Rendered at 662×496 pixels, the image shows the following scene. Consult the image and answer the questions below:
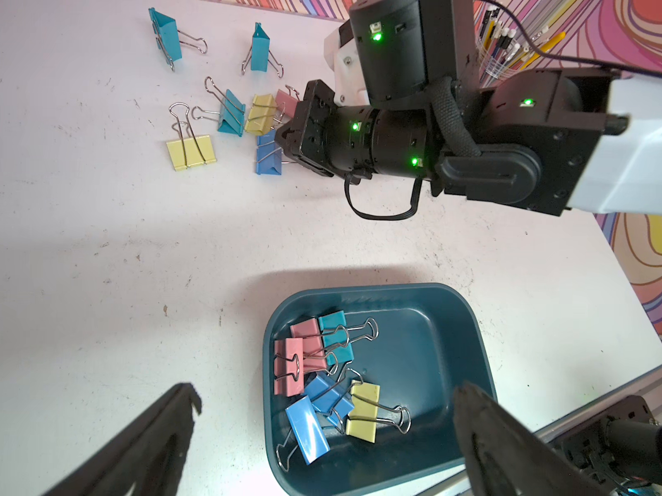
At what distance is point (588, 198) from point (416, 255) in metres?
0.24

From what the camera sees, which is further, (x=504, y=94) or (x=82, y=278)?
(x=82, y=278)

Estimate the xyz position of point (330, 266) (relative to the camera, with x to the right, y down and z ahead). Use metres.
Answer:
(-0.001, 0.023, 0.362)

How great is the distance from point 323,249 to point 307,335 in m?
0.11

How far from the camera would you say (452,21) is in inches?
6.05

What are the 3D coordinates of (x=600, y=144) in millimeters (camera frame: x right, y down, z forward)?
(142, -51, 151)

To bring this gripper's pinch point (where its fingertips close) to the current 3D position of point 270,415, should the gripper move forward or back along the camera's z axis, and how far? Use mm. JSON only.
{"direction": "forward", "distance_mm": 133}

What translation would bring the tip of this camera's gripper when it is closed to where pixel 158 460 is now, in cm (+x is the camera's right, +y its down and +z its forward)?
(-4.6, 0.8, -1.7)

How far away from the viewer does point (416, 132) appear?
209 mm

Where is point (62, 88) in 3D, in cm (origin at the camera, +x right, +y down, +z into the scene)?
(-33.1, -18.5, 32.7)

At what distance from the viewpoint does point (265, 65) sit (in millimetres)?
426

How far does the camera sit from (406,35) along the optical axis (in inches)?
6.37

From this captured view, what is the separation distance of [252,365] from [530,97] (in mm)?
316

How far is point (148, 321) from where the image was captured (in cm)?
27.9

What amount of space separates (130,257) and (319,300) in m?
0.21

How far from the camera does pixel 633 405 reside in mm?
426

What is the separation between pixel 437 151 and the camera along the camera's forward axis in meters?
0.21

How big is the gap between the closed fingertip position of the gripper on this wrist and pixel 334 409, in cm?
22.1

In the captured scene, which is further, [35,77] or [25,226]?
[35,77]

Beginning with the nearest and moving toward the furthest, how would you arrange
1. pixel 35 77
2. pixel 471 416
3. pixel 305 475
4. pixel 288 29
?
pixel 471 416
pixel 305 475
pixel 35 77
pixel 288 29

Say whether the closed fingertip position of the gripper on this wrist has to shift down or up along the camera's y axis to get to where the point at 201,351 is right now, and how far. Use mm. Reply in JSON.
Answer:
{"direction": "down", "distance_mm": 52}

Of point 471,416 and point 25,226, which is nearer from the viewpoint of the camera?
point 471,416

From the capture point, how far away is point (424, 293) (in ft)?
1.10

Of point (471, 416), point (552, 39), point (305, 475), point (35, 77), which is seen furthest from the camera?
point (552, 39)

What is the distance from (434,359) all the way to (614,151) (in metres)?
0.28

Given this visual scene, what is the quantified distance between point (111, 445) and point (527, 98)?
242 mm

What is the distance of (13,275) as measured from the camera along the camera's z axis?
25.6cm
